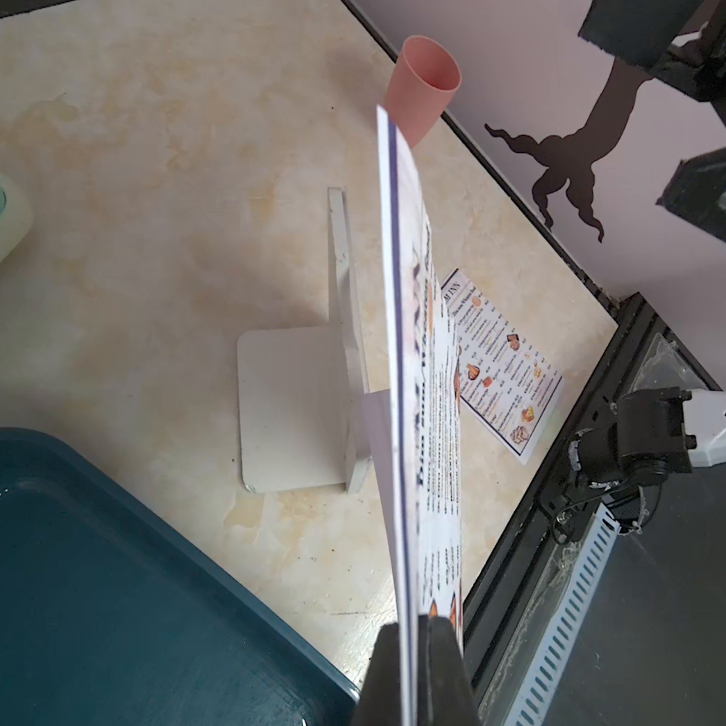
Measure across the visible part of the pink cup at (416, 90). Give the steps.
True size ~ 7.2 cm
Edges: (392, 74), (445, 108)
Size in the image = sqrt((445 - 392)**2 + (108 - 74)**2) = 63 px
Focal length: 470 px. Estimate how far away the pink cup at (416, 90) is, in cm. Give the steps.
Distance = focal length * true size / size in the image = 470 * 7.2 / 63 = 53.7 cm
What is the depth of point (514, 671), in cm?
47.4
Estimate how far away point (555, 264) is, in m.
0.701
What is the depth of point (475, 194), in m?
0.669
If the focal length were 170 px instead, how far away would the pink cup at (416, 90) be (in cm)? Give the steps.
Distance = focal length * true size / size in the image = 170 * 7.2 / 63 = 19.4 cm
